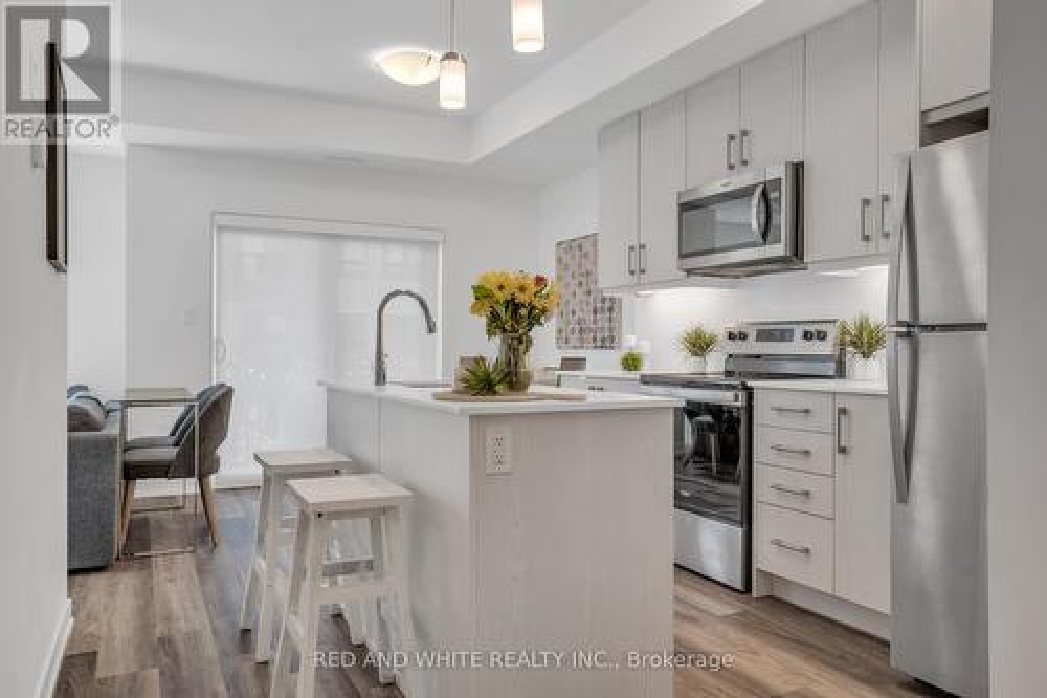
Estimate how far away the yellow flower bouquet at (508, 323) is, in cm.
226.6
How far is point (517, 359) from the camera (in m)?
2.289
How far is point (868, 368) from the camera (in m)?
3.338
